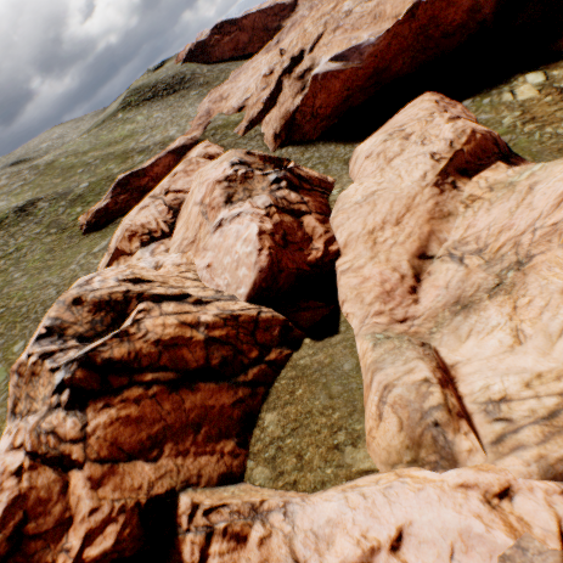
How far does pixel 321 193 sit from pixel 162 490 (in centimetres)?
2106

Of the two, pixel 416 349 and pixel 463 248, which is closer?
pixel 416 349

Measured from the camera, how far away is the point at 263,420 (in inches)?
722

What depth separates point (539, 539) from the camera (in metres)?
10.9

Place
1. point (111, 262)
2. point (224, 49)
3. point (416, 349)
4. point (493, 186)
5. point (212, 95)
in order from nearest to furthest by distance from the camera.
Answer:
point (416, 349), point (493, 186), point (111, 262), point (212, 95), point (224, 49)

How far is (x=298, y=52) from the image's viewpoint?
153ft

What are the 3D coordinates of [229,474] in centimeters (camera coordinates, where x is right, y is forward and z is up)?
(-227, 1660, -823)

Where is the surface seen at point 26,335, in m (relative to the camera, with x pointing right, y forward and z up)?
(-19.55, 28.75, -4.06)

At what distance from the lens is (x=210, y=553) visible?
14.1 m

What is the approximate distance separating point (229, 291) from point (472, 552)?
16896 millimetres

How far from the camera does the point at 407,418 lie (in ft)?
48.0

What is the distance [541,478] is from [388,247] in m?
12.8

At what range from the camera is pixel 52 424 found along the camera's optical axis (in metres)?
15.8

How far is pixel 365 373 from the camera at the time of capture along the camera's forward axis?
18.0 m

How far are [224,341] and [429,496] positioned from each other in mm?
11038

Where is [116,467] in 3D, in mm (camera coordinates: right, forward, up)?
(-6591, 15186, -7361)

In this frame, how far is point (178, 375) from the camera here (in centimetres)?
1799

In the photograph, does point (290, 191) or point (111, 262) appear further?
point (111, 262)

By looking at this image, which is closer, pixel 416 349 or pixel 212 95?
pixel 416 349

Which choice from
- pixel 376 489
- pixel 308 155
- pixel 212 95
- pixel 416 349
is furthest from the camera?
pixel 212 95

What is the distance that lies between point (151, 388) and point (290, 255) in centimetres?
1061

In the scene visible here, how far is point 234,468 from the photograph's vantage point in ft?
55.2

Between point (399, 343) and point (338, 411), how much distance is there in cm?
404
